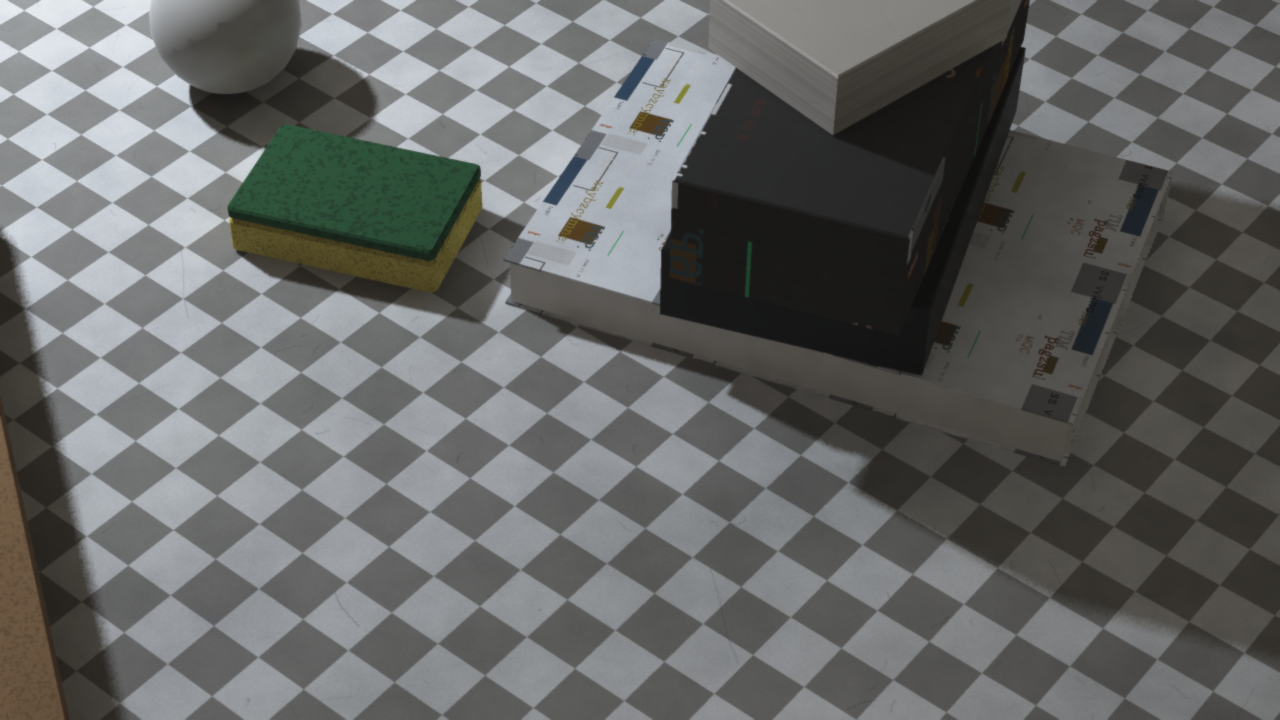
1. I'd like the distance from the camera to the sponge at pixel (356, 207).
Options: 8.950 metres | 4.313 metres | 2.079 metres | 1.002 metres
1.002 metres
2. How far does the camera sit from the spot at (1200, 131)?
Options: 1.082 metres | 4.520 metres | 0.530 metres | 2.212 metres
1.082 metres
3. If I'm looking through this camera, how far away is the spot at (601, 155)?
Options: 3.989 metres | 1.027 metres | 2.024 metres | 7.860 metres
1.027 metres
